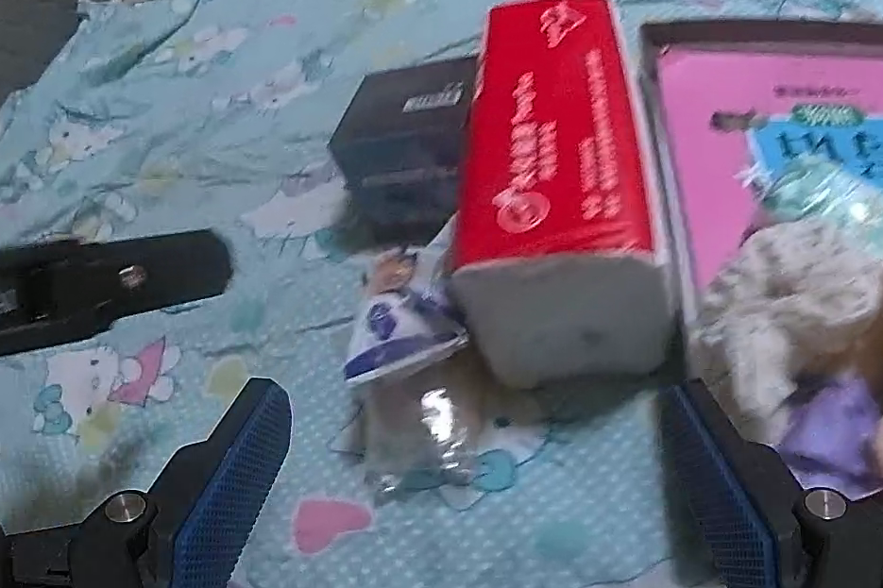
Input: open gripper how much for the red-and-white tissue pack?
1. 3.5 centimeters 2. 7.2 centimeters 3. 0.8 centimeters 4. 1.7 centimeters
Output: 2
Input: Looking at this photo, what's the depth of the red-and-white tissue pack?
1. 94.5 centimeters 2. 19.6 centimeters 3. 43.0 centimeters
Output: 2
